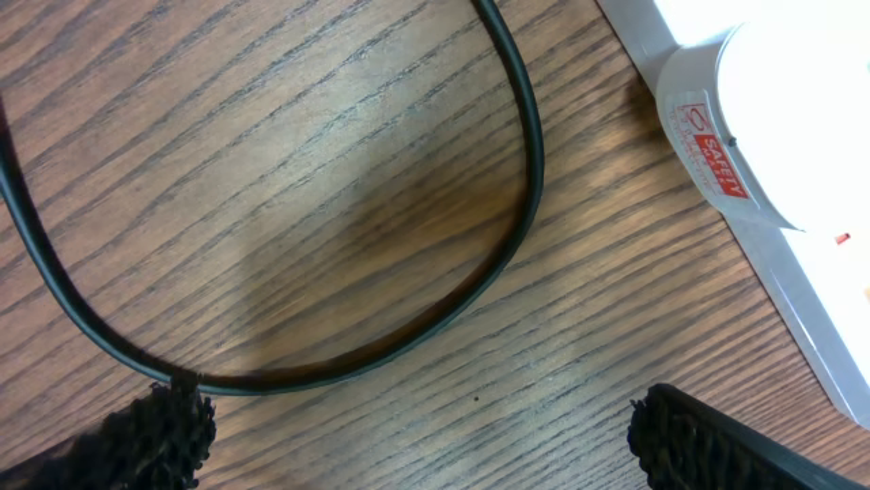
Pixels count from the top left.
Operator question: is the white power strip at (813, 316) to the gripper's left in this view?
No
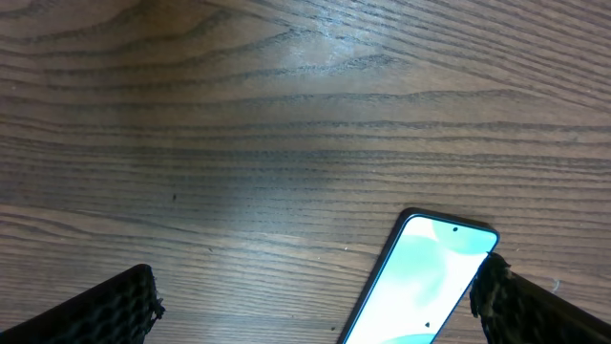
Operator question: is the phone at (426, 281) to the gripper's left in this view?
No
